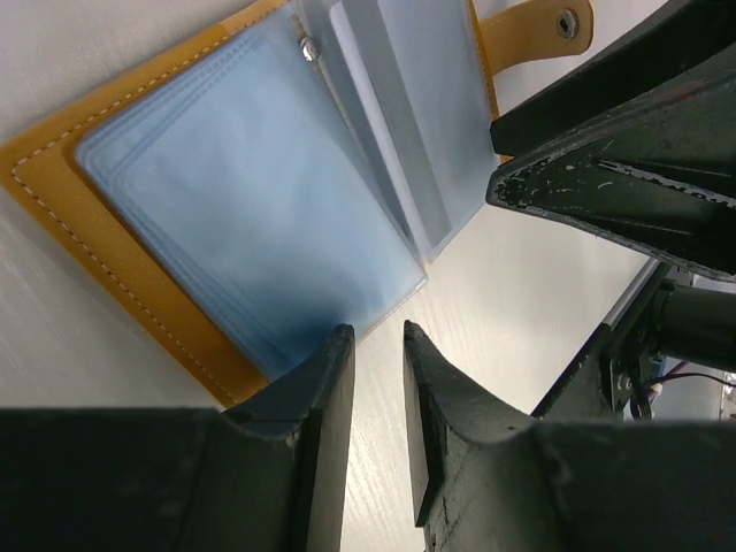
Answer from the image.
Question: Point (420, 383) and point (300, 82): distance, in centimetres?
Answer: 8.3 centimetres.

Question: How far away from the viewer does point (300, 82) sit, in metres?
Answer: 0.118 metres.

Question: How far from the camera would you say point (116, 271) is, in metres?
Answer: 0.100 metres.

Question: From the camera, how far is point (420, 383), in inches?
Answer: 3.6 inches.

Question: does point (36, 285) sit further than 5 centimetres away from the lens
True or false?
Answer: True.

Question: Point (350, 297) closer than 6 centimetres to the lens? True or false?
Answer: False.

